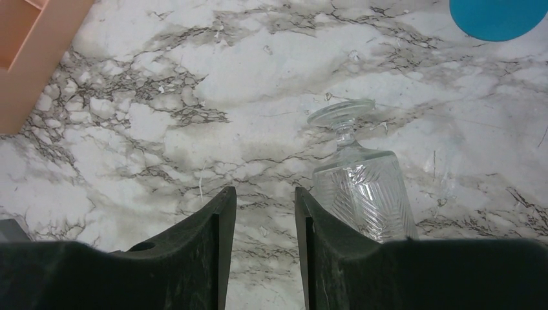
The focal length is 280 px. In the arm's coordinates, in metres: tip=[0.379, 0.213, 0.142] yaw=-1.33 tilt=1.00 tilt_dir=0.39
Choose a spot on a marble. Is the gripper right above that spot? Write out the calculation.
Marble: pixel (190, 82)
Where the gripper would land: (302, 190)
Offset right in the image ~ -0.119 m
Offset up in the image ~ 0.118 m
Image right, in the arm's axes = (cos(yaw), sin(yaw)) = (cos(-1.33), sin(-1.33)) = (0.238, -0.971)
Image up, in the arm's axes = (-sin(yaw), cos(yaw)) = (0.971, 0.238)
Move = offset right * image right + offset up * image up = -0.119 * (0.238, -0.971) + 0.118 * (0.971, 0.238) = (0.086, 0.144) m
Goal = tip + move = (0.379, 0.213) + (0.086, 0.144) = (0.465, 0.357) m
Length of the move = sqrt(0.086**2 + 0.144**2) = 0.168 m
Lined up (within 0.02 m)? 0.168 >= 0.02, so no
